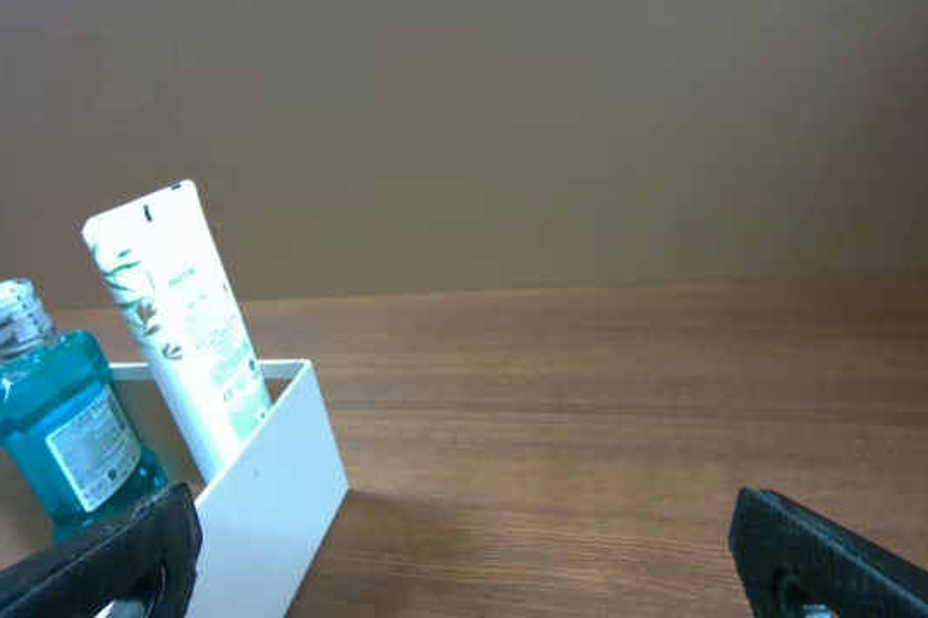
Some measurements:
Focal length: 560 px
Along the approach direction, how far is the blue bottle past the fingertips? A rough figure will do.
177 mm
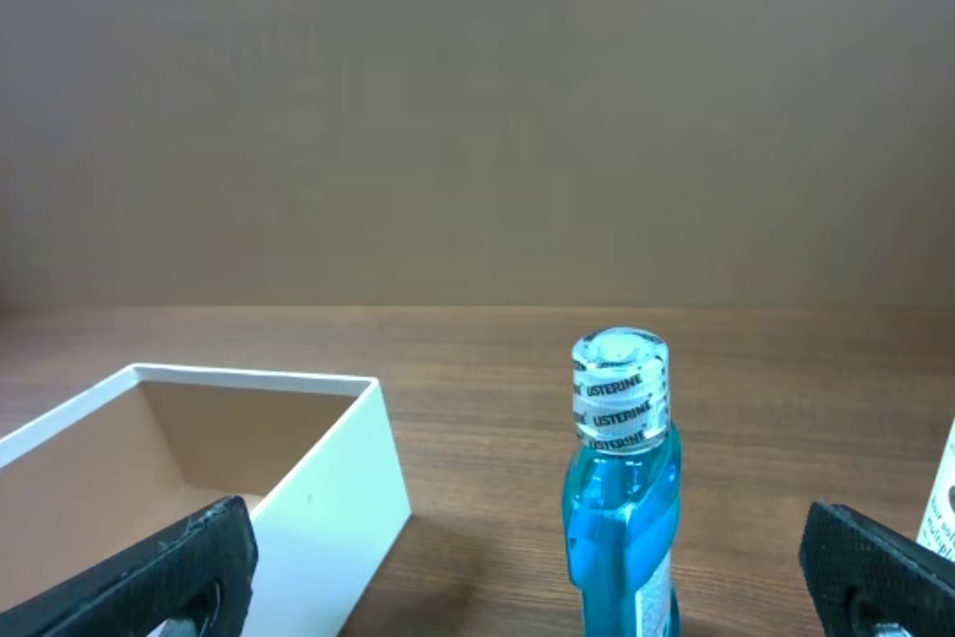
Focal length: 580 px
Along the approach direction, how far is the blue bottle past the fingertips? A rough figure will do.
70 mm
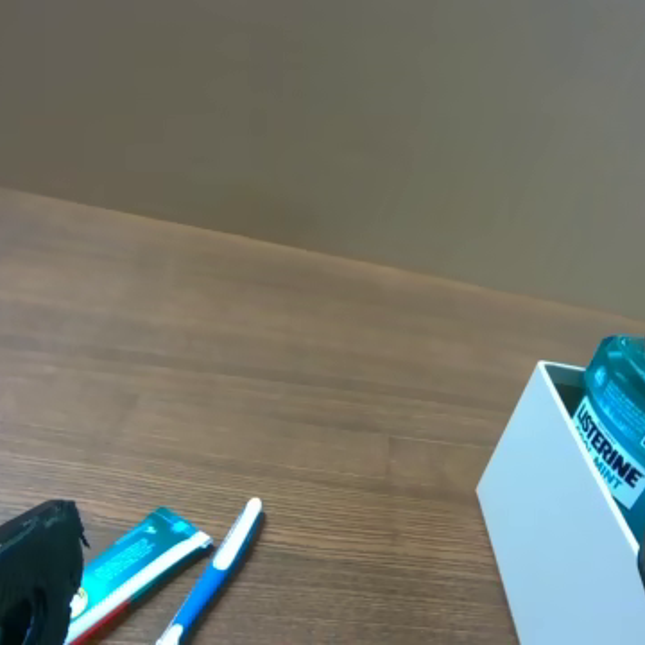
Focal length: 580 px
Along the approach direction, how far is the blue-and-white toothbrush past the fingertips? A rough figure will do.
133 mm
